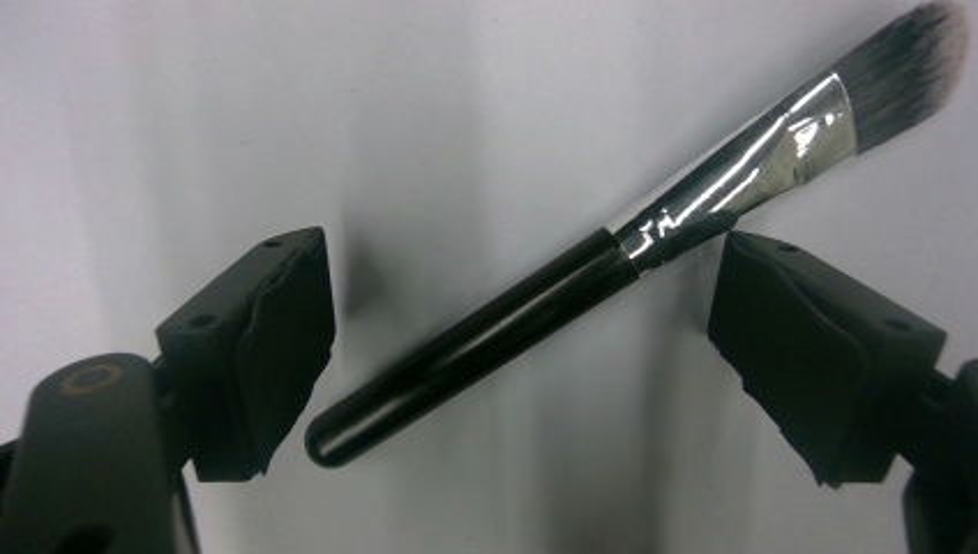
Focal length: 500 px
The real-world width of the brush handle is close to 1.1 centimeters.
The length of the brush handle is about 7.5 centimeters.
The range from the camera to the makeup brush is 8.8 centimeters.
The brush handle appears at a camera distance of 9.3 centimeters.
